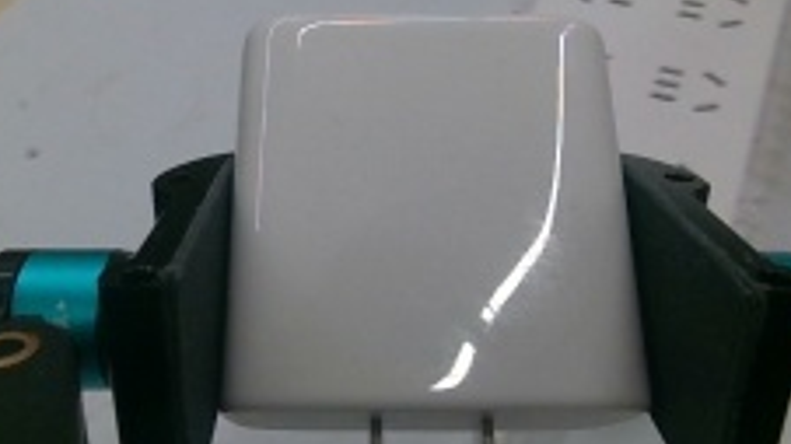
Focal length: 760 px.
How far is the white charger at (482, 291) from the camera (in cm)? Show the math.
Physical span ≈ 4.5 cm
Opposite edges: (232, 291), (631, 291)
Span in the image = 631 - 232 = 399 px
Depth = focal length · physical span / span in the image = 760 · 4.5 / 399 = 8.6 cm
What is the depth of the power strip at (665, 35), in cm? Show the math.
Physical span ≈ 8.6 cm
Opposite edges: (537, 4), (771, 62)
Span in the image = √((771 - 537)² + (62 - 4)²) = 241 px
Depth = focal length · physical span / span in the image = 760 · 8.6 / 241 = 27.1 cm
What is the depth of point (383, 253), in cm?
8.5
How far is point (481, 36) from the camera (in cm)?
9.8
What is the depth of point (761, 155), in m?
0.276
